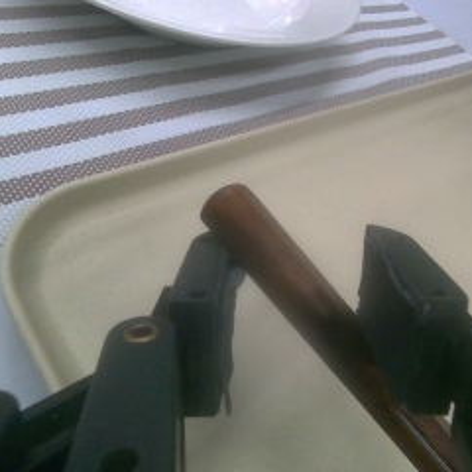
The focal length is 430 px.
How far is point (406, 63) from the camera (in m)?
0.31
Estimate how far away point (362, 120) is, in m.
0.23
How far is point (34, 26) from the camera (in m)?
0.20
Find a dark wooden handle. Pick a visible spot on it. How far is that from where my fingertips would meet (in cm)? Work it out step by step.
Where the fingertips would meet: pixel (296, 260), depth ≈ 11.2 cm
Dark wooden handle: pixel (240, 223), depth ≈ 8.7 cm
Forward = object depth − fingertip depth = 8.7 − 11.2 = -2.5 cm
Right of the fingertips ≈ -1.4 cm
Down from the fingertips ≈ -0.9 cm
Distance = √(forward² + right² + down²) = √((-2.5)² + (-1.4)² + (-0.9)²) = 3.0 cm
